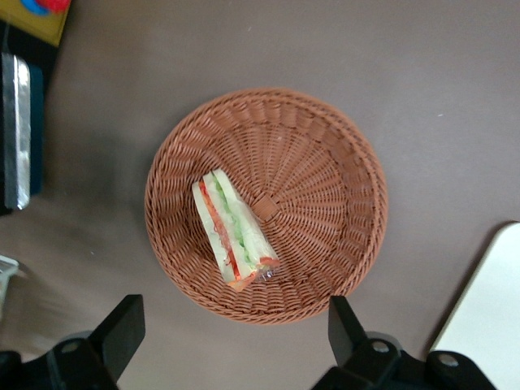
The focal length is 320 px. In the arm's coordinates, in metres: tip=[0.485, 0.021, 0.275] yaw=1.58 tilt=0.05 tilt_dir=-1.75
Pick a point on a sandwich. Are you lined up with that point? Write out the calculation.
Sandwich: pixel (231, 231)
Where the gripper would land: (261, 208)
Offset right in the image ≈ -0.029 m
Offset up in the image ≈ -0.012 m
Image right, in the arm's axes = (cos(yaw), sin(yaw)) = (cos(1.58), sin(1.58)) = (-0.009, 1.000)
Image up, in the arm's axes = (-sin(yaw), cos(yaw)) = (-1.000, -0.009)
Move = offset right × image right + offset up × image up = -0.029 × (-0.009, 1.000) + (-0.012) × (-1.000, -0.009) = (0.012, -0.029) m
Target = tip + move = (0.485, 0.021) + (0.012, -0.029) = (0.497, -0.008) m
Length of the move = √(0.012² + (-0.029)²) = 0.031 m
Lined up (within 0.02 m)? 0.031 ≥ 0.02, so no
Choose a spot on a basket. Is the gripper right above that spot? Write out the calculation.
Basket: pixel (325, 146)
Where the gripper would land: (261, 208)
Offset right in the image ≈ 0.083 m
Offset up in the image ≈ 0.080 m
Image right, in the arm's axes = (cos(yaw), sin(yaw)) = (cos(1.58), sin(1.58)) = (-0.009, 1.000)
Image up, in the arm's axes = (-sin(yaw), cos(yaw)) = (-1.000, -0.009)
Move = offset right × image right + offset up × image up = 0.083 × (-0.009, 1.000) + 0.080 × (-1.000, -0.009) = (-0.081, 0.082) m
Target = tip + move = (0.485, 0.021) + (-0.081, 0.082) = (0.404, 0.103) m
Length of the move = √((-0.081)² + 0.082²) = 0.115 m
Lined up (within 0.02 m)? 0.115 ≥ 0.02, so no
